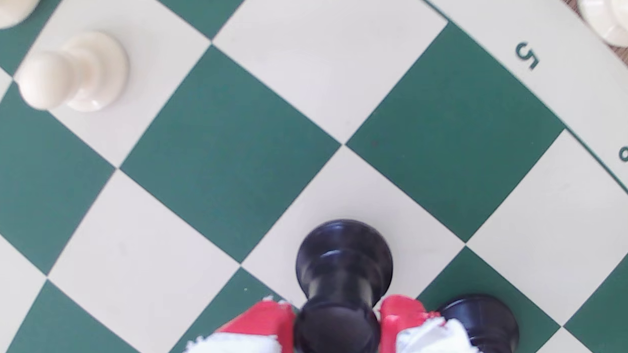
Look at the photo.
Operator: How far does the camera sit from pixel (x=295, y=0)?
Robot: Roughly 13.0 cm
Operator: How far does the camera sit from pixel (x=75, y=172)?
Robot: Roughly 14.1 cm
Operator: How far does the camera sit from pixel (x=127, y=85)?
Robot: Roughly 13.5 cm
